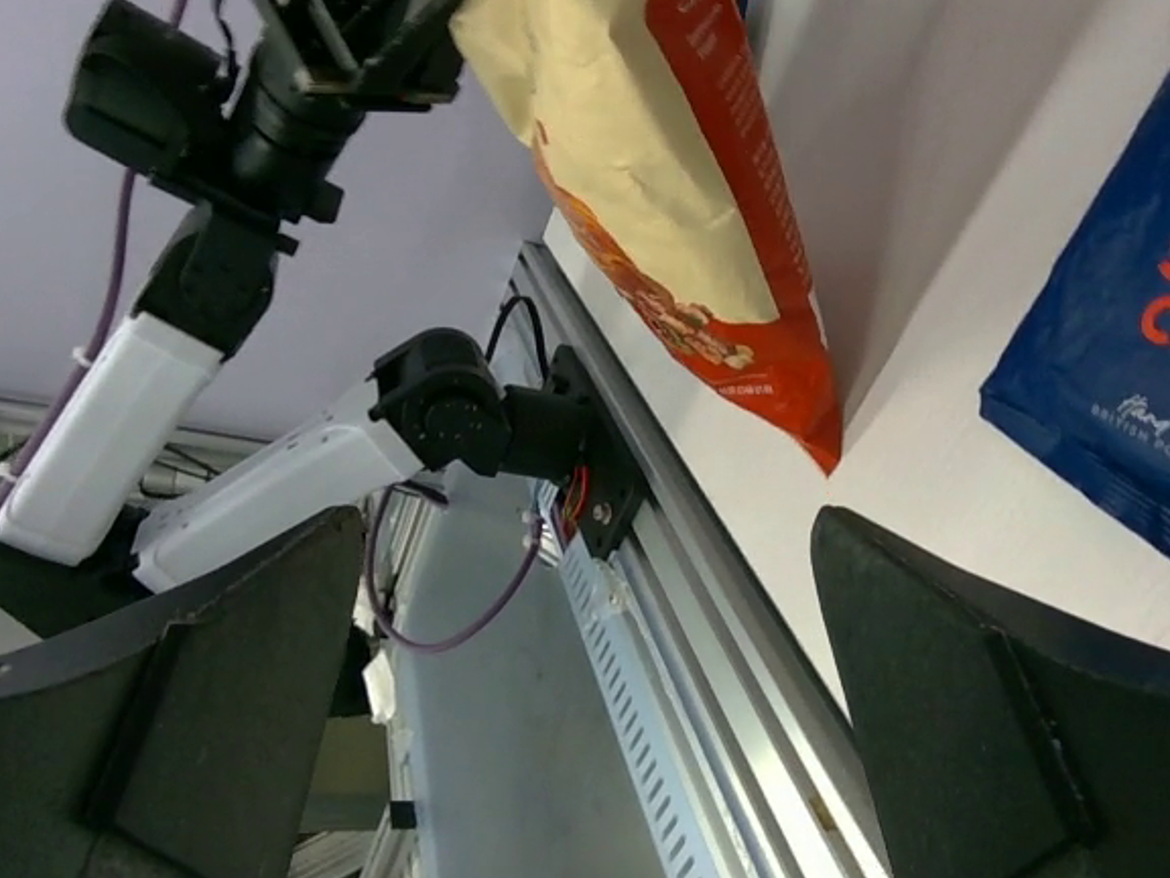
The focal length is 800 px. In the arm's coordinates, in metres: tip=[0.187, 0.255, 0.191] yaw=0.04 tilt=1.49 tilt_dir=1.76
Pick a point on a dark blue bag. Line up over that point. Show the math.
Dark blue bag: pixel (1110, 381)
Where the gripper would land: (1154, 635)
Error right in the picture: about 0.023 m, after correcting for the viewing angle (in raw pixels, the point is left of the landing spot)
Error up in the picture: about 0.065 m
Picture right, in the arm's axes = (cos(yaw), sin(yaw)) = (cos(0.04), sin(0.04)) = (0.999, 0.040)
Picture up, in the arm's axes = (-sin(yaw), cos(yaw)) = (-0.040, 0.999)
Move = error right * picture right + error up * picture up = 0.023 * (0.999, 0.040) + 0.065 * (-0.040, 0.999) = (0.020, 0.066) m
New position = tip + move = (0.187, 0.255) + (0.020, 0.066) = (0.207, 0.321) m
Length of the move = sqrt(0.020^2 + 0.066^2) = 0.069 m
Lined up before the move (within 0.02 m)? 0.069 >= 0.02, so no
